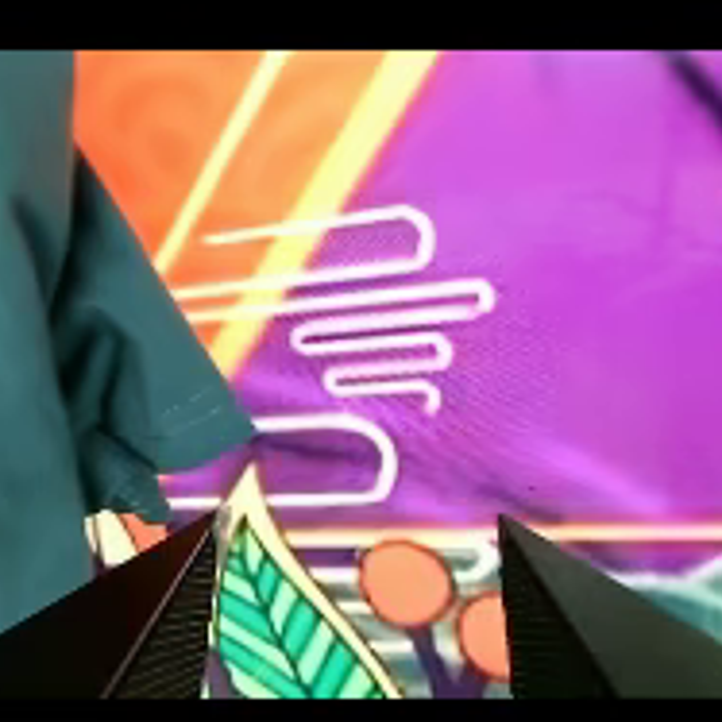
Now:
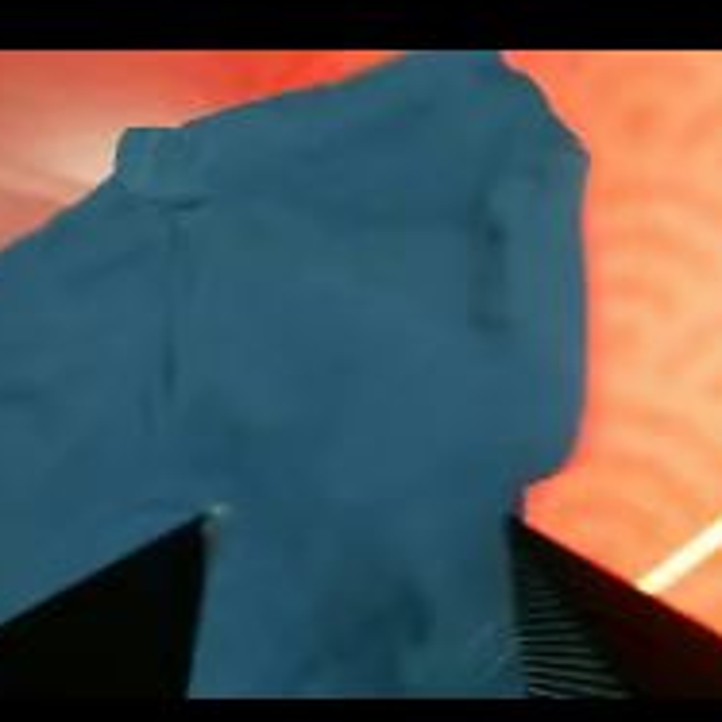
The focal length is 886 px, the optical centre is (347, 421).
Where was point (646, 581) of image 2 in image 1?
[230, 144]
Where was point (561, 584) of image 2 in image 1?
on the gripper
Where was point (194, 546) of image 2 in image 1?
on the gripper
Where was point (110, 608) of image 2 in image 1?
on the gripper
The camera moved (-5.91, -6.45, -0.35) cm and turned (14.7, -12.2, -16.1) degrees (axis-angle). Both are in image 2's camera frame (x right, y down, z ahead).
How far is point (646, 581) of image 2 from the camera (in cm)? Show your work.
In image 1: (230, 144)
Lens distortion: small
Without the rotation = (230, 144) rotated by (-14.7, 12.2, 16.1) degrees = (466, 383)
Parallax in y = 383 − 581 = -198 px
Pixels from centre = 383 − 421 = -38 px
Depth = (focal length × move down − pixels from centre × move ahead) / parallax = (886 × (-6.45) − (-38) × (-0.35)) / (-198) = (-5714.7 − 13.3) / (-198) = -5728 / (-198) = 28.9 cm
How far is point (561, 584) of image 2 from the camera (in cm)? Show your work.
In image 1: it moves with the camera, so can't triangulate
Estimated depth ≈ 16.1 cm
